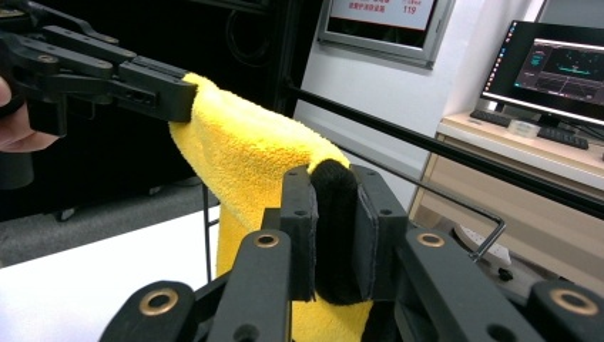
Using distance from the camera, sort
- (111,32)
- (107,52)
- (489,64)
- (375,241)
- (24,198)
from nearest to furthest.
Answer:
(375,241)
(107,52)
(111,32)
(24,198)
(489,64)

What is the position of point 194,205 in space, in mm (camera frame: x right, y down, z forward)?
(-595, 196, 1721)

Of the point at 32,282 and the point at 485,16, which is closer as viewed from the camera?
the point at 32,282

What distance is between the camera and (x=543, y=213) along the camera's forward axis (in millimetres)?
1126

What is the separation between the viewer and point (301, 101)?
5.990ft

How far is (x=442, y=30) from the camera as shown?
47.57 inches

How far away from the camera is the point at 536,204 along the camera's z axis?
1138 mm

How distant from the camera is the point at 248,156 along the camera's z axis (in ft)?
0.41

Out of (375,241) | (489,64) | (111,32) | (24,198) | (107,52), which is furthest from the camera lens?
(489,64)

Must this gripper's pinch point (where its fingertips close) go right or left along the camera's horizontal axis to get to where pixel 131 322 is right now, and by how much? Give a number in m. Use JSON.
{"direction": "left", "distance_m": 0.036}

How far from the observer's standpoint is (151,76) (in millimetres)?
164

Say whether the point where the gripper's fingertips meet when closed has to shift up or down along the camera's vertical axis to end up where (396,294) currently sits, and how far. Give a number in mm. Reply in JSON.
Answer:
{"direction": "down", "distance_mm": 23}

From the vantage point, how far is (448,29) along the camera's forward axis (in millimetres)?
1197

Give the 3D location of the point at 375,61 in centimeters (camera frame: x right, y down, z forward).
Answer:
(34.3, -50.4, 143.1)

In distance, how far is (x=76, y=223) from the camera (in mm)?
1434

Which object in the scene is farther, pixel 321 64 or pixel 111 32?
pixel 321 64

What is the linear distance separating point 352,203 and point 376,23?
1492 millimetres

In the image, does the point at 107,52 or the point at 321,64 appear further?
the point at 321,64

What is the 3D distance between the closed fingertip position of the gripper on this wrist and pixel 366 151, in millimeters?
1496

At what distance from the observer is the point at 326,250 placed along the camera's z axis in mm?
92

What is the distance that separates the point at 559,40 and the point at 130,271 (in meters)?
1.72

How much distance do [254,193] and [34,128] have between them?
0.14 meters

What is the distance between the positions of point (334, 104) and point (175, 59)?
0.69 meters

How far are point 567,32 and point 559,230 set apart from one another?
0.82 m

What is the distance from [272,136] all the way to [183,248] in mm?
456

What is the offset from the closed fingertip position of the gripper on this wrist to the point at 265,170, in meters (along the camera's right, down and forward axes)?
(-0.023, -0.007, 0.008)

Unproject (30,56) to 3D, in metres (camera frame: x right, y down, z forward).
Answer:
(-0.124, -0.052, 0.141)
